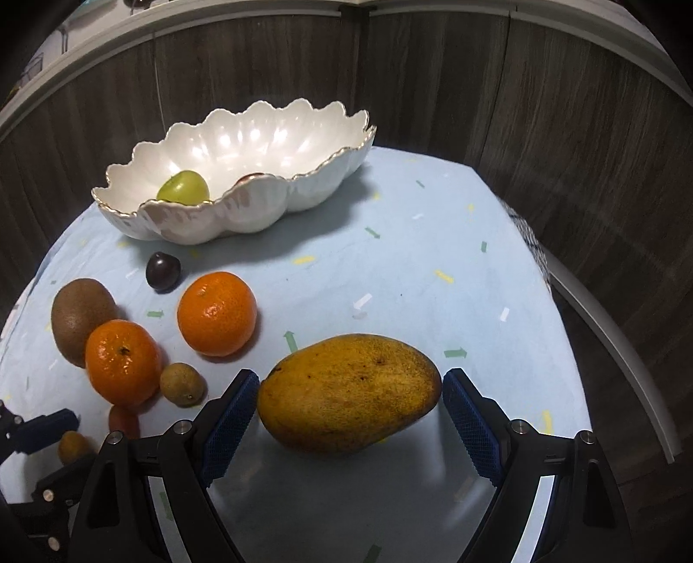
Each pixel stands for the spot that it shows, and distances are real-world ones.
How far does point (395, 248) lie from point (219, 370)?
14.4 centimetres

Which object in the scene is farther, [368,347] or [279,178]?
[279,178]

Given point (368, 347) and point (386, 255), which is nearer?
point (368, 347)

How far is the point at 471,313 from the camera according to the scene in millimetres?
156

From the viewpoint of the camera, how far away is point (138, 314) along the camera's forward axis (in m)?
0.144

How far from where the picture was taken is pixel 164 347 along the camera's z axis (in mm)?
131

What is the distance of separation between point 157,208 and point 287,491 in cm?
15.8

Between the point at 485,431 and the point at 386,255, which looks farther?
the point at 386,255

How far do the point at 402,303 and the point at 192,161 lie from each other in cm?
31.5

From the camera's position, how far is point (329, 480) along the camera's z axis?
9.5 cm

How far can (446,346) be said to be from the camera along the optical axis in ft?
0.461

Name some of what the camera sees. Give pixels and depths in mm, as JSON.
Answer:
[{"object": "white scalloped bowl", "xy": [242, 208], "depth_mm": 140}, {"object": "large yellow mango", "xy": [348, 392], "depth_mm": 90}, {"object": "green fruit", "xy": [185, 187], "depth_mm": 166}]

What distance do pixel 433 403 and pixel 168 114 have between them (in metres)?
0.615

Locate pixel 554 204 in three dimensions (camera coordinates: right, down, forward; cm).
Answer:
(26.4, -12.2, 25.5)

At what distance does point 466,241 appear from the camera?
203 millimetres

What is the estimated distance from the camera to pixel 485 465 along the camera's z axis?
65 mm

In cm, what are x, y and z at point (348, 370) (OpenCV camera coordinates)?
(-0.1, 2.6, 9.6)

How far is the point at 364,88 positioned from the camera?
0.471m
